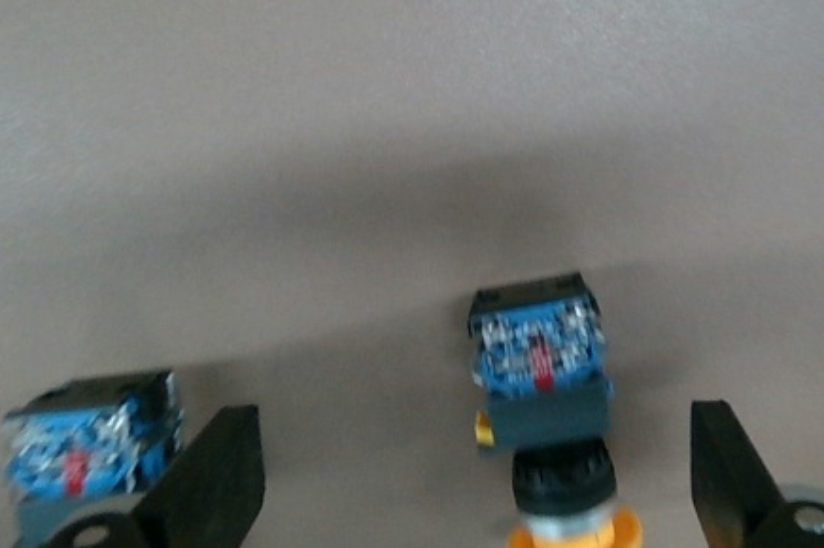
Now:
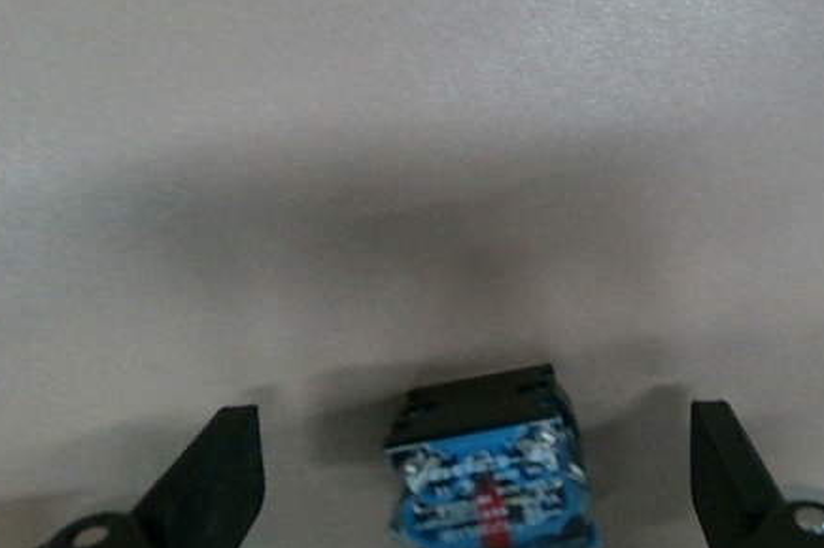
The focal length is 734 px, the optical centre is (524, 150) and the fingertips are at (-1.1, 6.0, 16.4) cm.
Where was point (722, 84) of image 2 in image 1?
[706, 71]
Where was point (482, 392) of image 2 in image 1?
[531, 288]
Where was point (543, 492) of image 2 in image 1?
[576, 349]
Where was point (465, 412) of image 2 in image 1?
[521, 298]
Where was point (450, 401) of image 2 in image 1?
[508, 294]
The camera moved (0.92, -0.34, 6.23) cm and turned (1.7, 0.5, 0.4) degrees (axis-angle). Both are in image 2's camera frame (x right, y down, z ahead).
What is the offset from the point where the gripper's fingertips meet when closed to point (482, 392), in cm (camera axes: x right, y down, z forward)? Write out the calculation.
Match in image 1: (531, 288)
Lens distortion: small
With the camera's turn undone = (531, 288) rotated by (-1.7, -0.5, -0.4) degrees = (526, 311)
Parallax in y = 311 − 392 = -81 px
Pixels from centre = 311 − 150 = 161 px
Depth = (focal length × move down − pixels from centre × move ahead) ÷ parallax = (734 × (-0.34) − 161 × 6.23) ÷ (-81) = (-249.56 − 1003.03) ÷ (-81) = -1252.59 ÷ (-81) = 15.5 cm
Right of the camera = (x − centre x) × depth ÷ focal length = (482 − 524) × 15.5 ÷ 734 = -0.9 cm
Down from the camera = (y − centre y) × depth ÷ focal length = (392 − 150) × 15.5 ÷ 734 = 5.1 cm
Offset = (right, down, depth) − fingertips = (-0.9, 5.1, 15.5) − (-1.1, 6.0, 16.4) = (0.2, -0.9, -0.9) cm
Between the fingers? yes
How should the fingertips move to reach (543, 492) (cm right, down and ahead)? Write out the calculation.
Match in image 1: (576, 349)
Lens distortion: small
With the camera's turn undone = (576, 349) rotated by (-1.7, -0.5, -0.4) degrees = (571, 372)
Parallax in y = 372 − 492 = -120 px
Pixels from centre = 372 − 150 = 222 px
Depth = (focal length × move down − pixels from centre × move ahead) ÷ parallax = (734 × (-0.34) − 222 × 6.23) ÷ (-120) = (-249.56 − 1383.06) ÷ (-120) = -1632.62 ÷ (-120) = 13.6 cm
Right of the camera = (x − centre x) × depth ÷ focal length = (543 − 524) × 13.6 ÷ 734 = 0.4 cm
Down from the camera = (y − centre y) × depth ÷ focal length = (492 − 150) × 13.6 ÷ 734 = 6.3 cm
Offset = (right, down, depth) − fingertips = (0.4, 6.3, 13.6) − (-1.1, 6.0, 16.4) = (1.5, 0.3, -2.8) cm
Between the fingers? maybe
